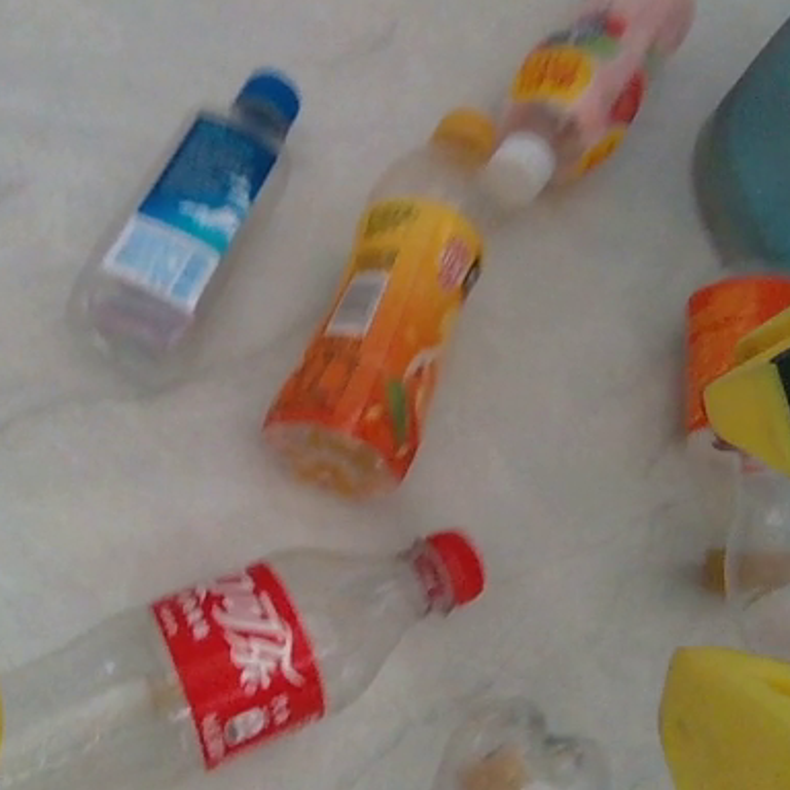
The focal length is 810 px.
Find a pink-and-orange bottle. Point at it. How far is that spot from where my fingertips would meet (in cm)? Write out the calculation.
Where the fingertips would meet: at (330, 691), depth ≈ 9.3 cm
Pink-and-orange bottle: at (579, 85), depth ≈ 40.5 cm
Forward = object depth − fingertip depth = 40.5 − 9.3 = 31.2 cm
Right of the fingertips ≈ 12.8 cm
Down from the fingertips ≈ -18.6 cm
Distance = √(forward² + right² + down²) = √(31.2² + 12.8² + (-18.6)²) = 38.5 cm
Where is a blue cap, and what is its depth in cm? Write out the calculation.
Location: (268, 89)
Edge pixels: (247, 81), (299, 109)
Size in the image = √((299 − 247)² + (109 − 81)²) = 59 px
Real size ≈ 2.9 cm
Depth = focal length × real size ÷ size in the image = 810 × 2.9 ÷ 59 = 39.8 cm
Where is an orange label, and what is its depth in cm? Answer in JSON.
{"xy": [346, 418], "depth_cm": 30.9}
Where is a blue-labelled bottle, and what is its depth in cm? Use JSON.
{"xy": [155, 274], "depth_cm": 32.7}
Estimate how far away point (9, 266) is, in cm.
37.1
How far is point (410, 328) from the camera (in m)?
0.33
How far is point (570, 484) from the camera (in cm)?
39.0
